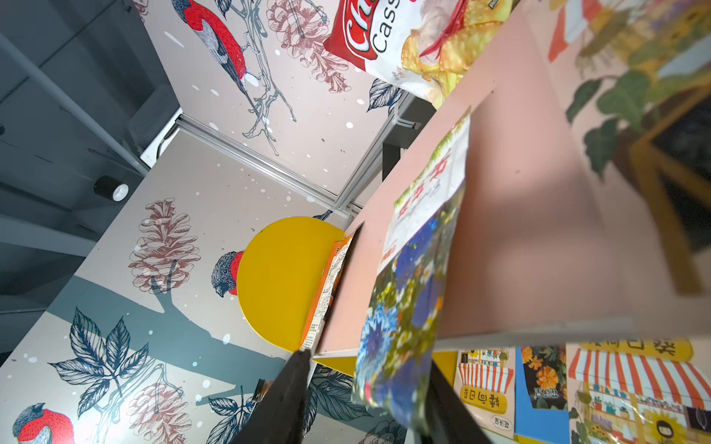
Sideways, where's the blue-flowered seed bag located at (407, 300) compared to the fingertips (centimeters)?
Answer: Right 1.9 cm.
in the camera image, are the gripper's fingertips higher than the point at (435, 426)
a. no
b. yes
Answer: b. yes
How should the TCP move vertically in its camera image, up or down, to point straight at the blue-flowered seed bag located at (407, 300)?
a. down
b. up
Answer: b. up
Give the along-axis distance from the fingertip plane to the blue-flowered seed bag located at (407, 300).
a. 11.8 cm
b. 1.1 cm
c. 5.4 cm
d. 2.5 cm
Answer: b. 1.1 cm
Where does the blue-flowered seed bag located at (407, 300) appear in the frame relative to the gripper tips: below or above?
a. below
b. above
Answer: b. above
